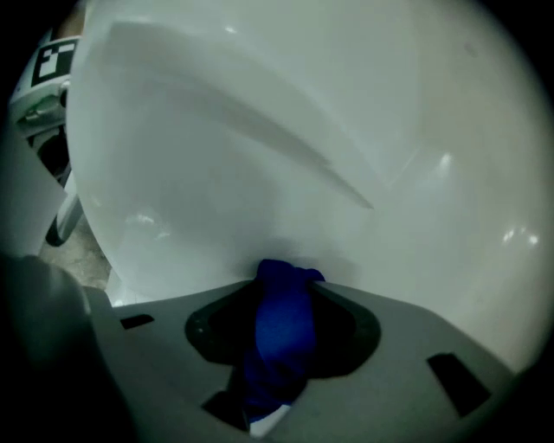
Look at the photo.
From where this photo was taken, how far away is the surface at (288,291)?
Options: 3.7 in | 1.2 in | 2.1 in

3.7 in

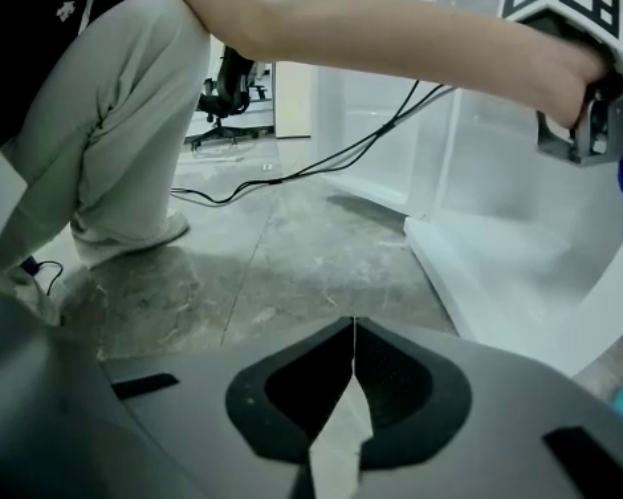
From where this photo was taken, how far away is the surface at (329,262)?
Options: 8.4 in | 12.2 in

12.2 in

